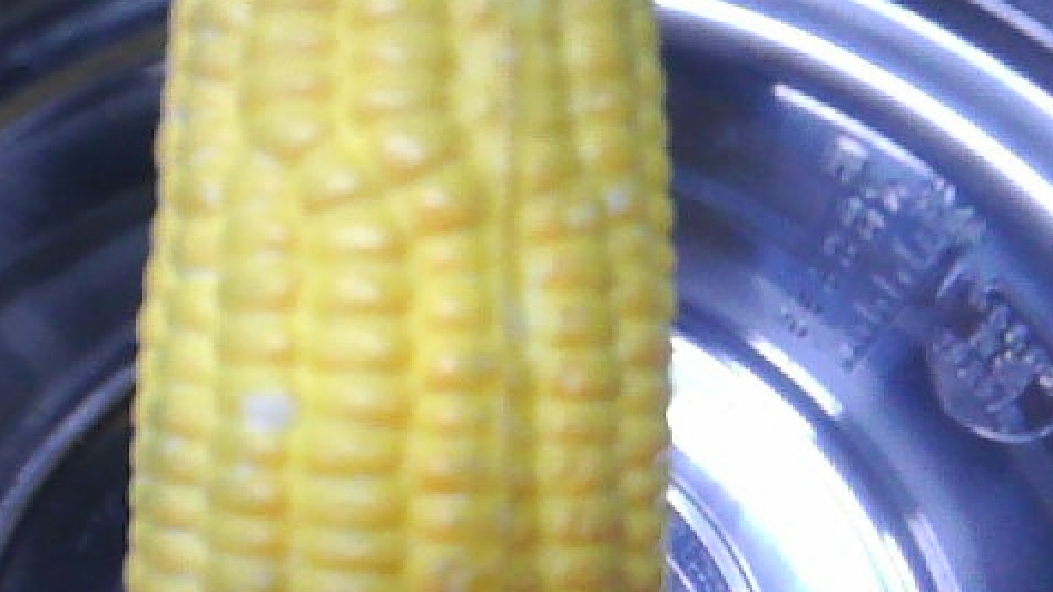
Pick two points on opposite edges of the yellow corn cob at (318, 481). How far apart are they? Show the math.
True size ≈ 4.2 cm
Edge pixels: (133, 476), (661, 491)
Apparent size = √((661 - 133)² + (491 - 476)²) = 528 px
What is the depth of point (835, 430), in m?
0.20
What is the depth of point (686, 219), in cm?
19.2
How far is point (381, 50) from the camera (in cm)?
8.0
